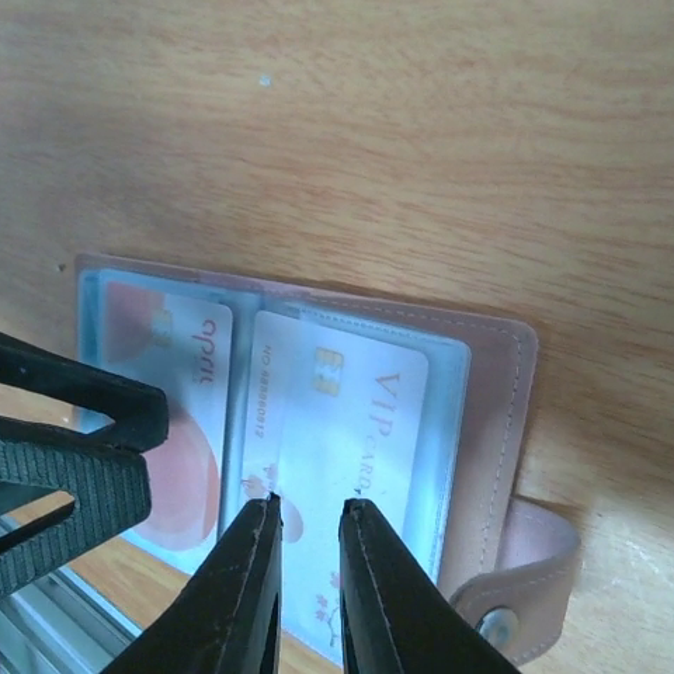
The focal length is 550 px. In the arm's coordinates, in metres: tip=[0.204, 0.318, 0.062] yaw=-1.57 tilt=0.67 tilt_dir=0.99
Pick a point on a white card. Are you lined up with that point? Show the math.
White card: at (336, 396)
Spot straight below the gripper: (411, 460)
Gap right in the image ≈ -0.019 m
Gap up in the image ≈ 0.014 m
Image right, in the arm's axes = (cos(yaw), sin(yaw)) = (cos(-1.57), sin(-1.57)) = (0.001, -1.000)
Image up, in the arm's axes = (-sin(yaw), cos(yaw)) = (1.000, 0.001)
Move = gap right × image right + gap up × image up = -0.019 × (0.001, -1.000) + 0.014 × (1.000, 0.001) = (0.014, 0.019) m
Goal = tip + move = (0.204, 0.318) + (0.014, 0.019) = (0.218, 0.337) m
Length of the move = √(0.014² + 0.019²) = 0.024 m
Lined up (within 0.02 m)? 0.024 ≥ 0.02, so no
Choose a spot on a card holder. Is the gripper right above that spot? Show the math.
Card holder: at (501, 555)
Spot straight below the gripper: (411, 460)
Gap right in the image ≈ 0.019 m
Gap up in the image ≈ -0.023 m
Image right, in the arm's axes = (cos(yaw), sin(yaw)) = (cos(-1.57), sin(-1.57)) = (0.001, -1.000)
Image up, in the arm's axes = (-sin(yaw), cos(yaw)) = (1.000, 0.001)
Move = gap right × image right + gap up × image up = 0.019 × (0.001, -1.000) + (-0.023) × (1.000, 0.001) = (-0.023, -0.019) m
Goal = tip + move = (0.204, 0.318) + (-0.023, -0.019) = (0.181, 0.299) m
Length of the move = √((-0.023)² + (-0.019)²) = 0.030 m
Lined up (within 0.02 m)? 0.030 ≥ 0.02, so no
